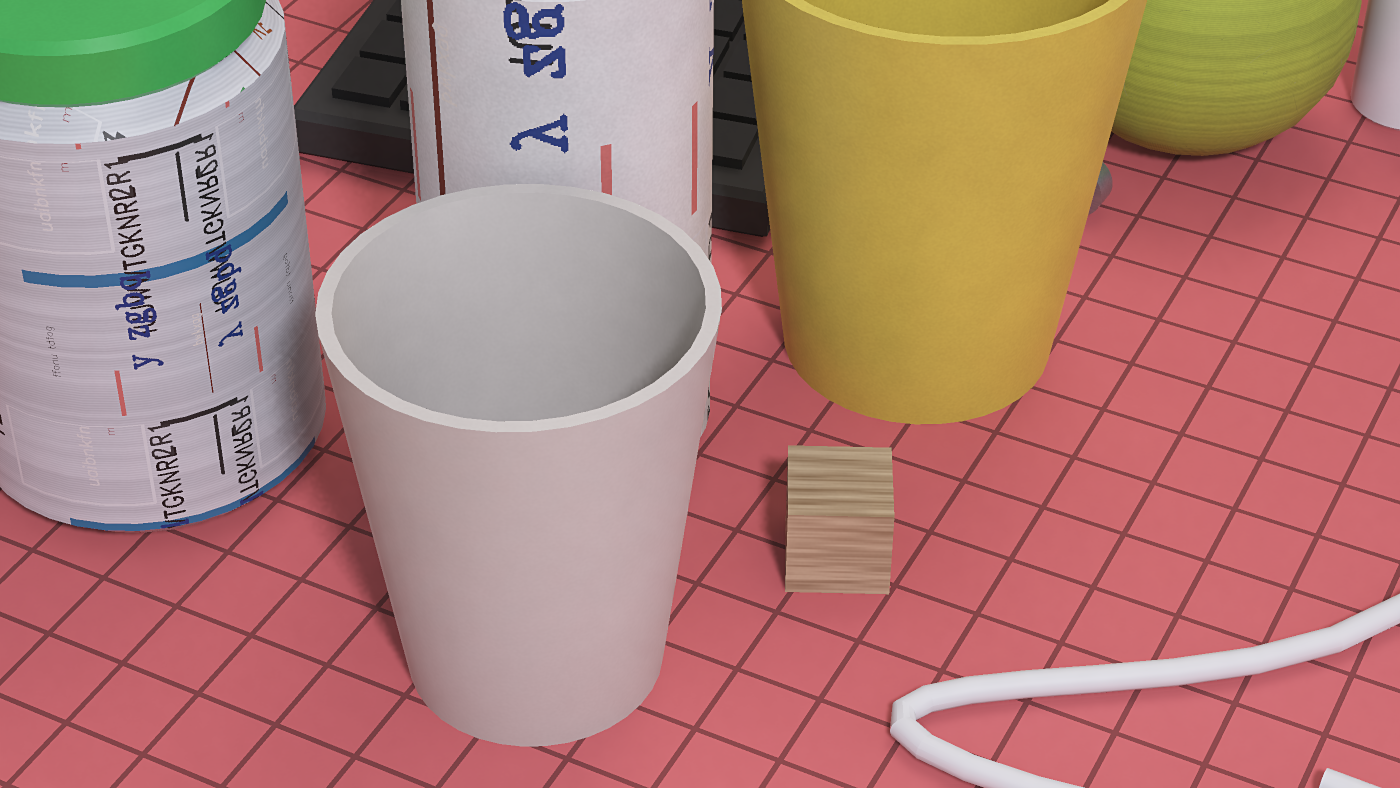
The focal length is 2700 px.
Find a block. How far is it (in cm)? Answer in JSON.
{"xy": [839, 519], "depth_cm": 56.7}
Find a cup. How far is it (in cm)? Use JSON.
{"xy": [536, 509], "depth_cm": 49.3}
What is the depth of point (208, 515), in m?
0.589
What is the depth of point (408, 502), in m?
0.501
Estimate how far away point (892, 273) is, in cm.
59.1
